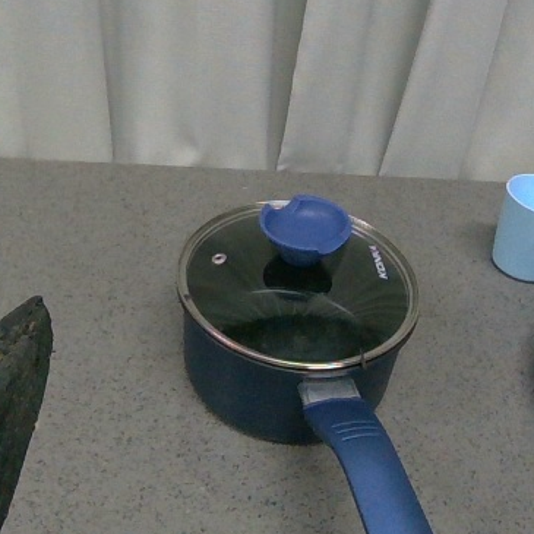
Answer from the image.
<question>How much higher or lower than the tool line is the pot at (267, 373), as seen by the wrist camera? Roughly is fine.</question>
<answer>189 millimeters down.</answer>
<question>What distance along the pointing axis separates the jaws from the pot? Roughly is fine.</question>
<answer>174 millimeters.</answer>
